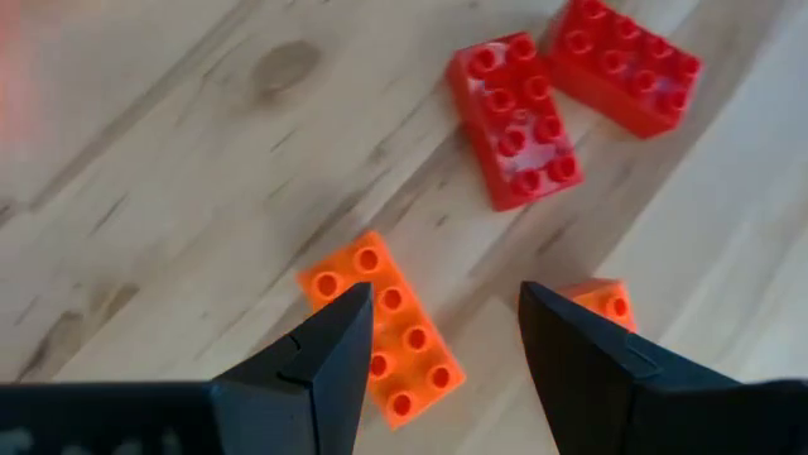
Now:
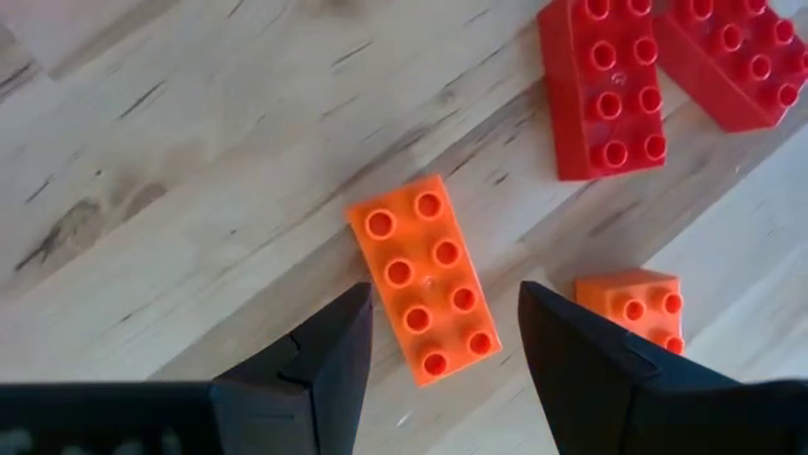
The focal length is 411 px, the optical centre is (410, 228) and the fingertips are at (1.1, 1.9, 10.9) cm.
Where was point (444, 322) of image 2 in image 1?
[403, 364]
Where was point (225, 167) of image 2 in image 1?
[189, 259]
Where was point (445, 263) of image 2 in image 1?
[393, 309]
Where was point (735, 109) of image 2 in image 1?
[639, 119]
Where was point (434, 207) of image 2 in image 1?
[374, 261]
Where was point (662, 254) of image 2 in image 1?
[609, 261]
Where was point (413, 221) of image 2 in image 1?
[356, 277]
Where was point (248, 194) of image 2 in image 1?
[212, 279]
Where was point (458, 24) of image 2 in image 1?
[376, 93]
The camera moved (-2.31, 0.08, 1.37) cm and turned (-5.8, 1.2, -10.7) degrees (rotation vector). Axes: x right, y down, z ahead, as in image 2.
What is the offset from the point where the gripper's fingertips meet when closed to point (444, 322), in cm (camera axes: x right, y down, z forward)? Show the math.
Same point in image 1: (403, 364)
Lens distortion: small
Corrected for the turn = (403, 364) rotated by (5.8, -1.2, 10.7) degrees = (374, 315)
Parallax in x = 374 - 444 = -70 px
Pixels from centre = 374 - 410 = -36 px
Depth = (focal length * move right - pixels from centre * move ahead) / parallax = (411 * (-2.31) - (-36) * 1.37) / (-70) = (-949.41 - (-49.32)) / (-70) = -900.09 / (-70) = 12.9 cm
Right of the camera = (x - centre x) * depth / focal length = (444 - 410) * 12.9 / 411 = 1.1 cm
Down from the camera = (y - centre y) * depth / focal length = (322 - 228) * 12.9 / 411 = 3.0 cm
From the fingertips = (right, down, depth) - fingertips = (1.1, 3.0, 12.9) - (1.1, 1.9, 10.9) = (0.0, 1.1, 2.0) cm
Is that point where the fingertips would close? maybe
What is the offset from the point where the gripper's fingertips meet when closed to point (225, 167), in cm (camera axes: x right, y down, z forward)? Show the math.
Same point in image 1: (189, 259)
Lens distortion: small
Corrected for the turn = (189, 259) rotated by (5.8, -1.2, 10.7) degrees = (179, 175)
Parallax in x = 179 - 225 = -46 px
Pixels from centre = 179 - 410 = -231 px
Depth = (focal length * move right - pixels from centre * move ahead) / parallax = (411 * (-2.31) - (-231) * 1.37) / (-46) = (-949.41 - (-316.47)) / (-46) = -632.94 / (-46) = 13.8 cm
Right of the camera = (x - centre x) * depth / focal length = (225 - 410) * 13.8 / 411 = -6.2 cm
Down from the camera = (y - centre y) * depth / focal length = (167 - 228) * 13.8 / 411 = -2.0 cm
From the fingertips = (right, down, depth) - fingertips = (-6.2, -2.0, 13.8) - (1.1, 1.9, 10.9) = (-7.3, -3.9, 2.9) cm
Is that point where the fingertips would close? no
